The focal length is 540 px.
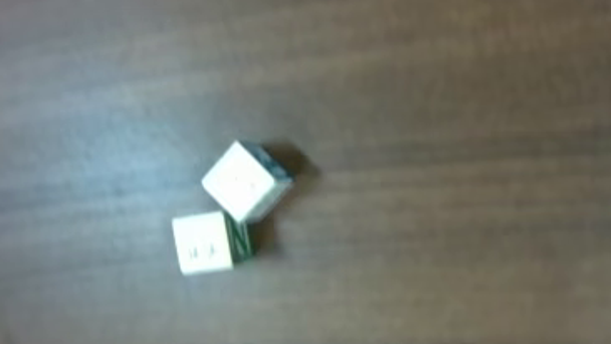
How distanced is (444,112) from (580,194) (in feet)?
0.27

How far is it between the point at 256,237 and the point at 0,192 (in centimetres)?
17.2

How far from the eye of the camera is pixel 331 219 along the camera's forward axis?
0.30 meters

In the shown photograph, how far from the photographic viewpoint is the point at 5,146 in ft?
1.20

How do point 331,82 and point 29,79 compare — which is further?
point 29,79

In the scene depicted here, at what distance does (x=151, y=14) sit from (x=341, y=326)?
211mm

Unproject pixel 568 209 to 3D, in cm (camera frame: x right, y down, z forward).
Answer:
(13.6, 1.9, 26.5)

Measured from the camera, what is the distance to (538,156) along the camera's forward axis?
270mm

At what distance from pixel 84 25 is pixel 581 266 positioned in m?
0.32

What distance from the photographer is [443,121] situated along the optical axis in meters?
0.28

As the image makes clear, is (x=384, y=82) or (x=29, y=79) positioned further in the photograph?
(x=29, y=79)

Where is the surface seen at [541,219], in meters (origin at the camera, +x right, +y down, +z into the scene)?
(0.124, 0.025, 0.269)

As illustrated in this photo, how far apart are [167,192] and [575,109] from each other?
232mm

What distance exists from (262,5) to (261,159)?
0.09m

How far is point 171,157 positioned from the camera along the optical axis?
1.087 ft

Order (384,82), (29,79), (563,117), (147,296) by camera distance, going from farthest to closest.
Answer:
(29,79), (147,296), (384,82), (563,117)

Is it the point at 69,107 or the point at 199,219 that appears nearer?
the point at 199,219

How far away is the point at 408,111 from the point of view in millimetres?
290

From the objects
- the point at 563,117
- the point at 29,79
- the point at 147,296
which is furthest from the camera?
the point at 29,79

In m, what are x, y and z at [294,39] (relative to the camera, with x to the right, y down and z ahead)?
(-0.005, -0.073, 0.309)

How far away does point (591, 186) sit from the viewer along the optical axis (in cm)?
26.2

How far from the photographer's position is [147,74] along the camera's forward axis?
1.101ft

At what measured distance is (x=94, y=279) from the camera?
347 mm
